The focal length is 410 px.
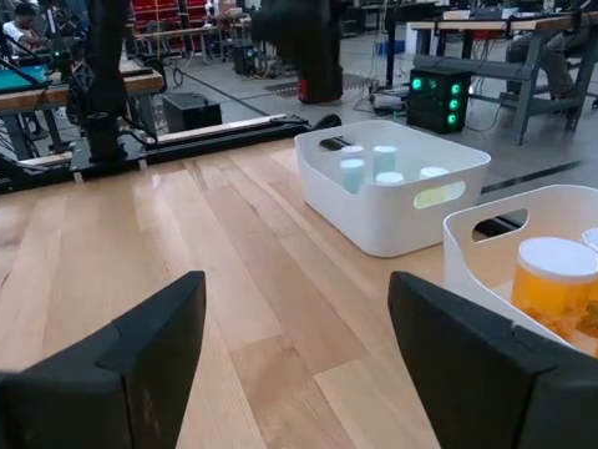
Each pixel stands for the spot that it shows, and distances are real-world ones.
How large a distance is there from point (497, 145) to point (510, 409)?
3.009 metres

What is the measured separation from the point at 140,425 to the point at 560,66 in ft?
11.391

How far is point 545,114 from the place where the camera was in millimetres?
3195

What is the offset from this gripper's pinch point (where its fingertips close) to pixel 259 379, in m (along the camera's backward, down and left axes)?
(-0.172, 0.090, 0.028)

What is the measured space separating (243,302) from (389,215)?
6.07 inches

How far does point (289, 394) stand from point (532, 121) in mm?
3492

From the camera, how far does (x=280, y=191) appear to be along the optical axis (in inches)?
22.35

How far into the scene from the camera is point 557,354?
66mm

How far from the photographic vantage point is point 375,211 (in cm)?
37.8

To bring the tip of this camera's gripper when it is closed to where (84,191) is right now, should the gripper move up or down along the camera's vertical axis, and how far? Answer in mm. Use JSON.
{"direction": "up", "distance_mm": 71}

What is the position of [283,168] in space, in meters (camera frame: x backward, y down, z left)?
(-0.649, -0.089, 0.026)

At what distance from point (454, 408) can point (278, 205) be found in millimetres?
459

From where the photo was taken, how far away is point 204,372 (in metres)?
0.287

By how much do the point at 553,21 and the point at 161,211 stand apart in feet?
8.382

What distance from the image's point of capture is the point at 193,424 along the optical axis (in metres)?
0.249

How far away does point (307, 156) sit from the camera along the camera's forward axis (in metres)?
0.523

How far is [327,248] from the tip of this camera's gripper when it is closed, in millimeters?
324

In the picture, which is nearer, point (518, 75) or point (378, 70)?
point (518, 75)

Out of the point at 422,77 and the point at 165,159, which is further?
the point at 422,77

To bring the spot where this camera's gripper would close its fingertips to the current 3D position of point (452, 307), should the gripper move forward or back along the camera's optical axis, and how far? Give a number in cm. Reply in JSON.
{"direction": "back", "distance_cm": 2.6}

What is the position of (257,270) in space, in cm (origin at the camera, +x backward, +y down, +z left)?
(-40.1, 4.5, 4.2)

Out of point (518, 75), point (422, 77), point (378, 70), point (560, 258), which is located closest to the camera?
point (560, 258)

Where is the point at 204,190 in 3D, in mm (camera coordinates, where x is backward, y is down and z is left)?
(-586, -50, 139)

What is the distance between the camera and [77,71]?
0.588 m

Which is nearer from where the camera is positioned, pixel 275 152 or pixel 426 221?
pixel 426 221

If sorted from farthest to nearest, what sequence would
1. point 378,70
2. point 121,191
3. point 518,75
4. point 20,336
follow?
point 378,70, point 518,75, point 121,191, point 20,336

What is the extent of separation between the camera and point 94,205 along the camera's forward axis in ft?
1.828
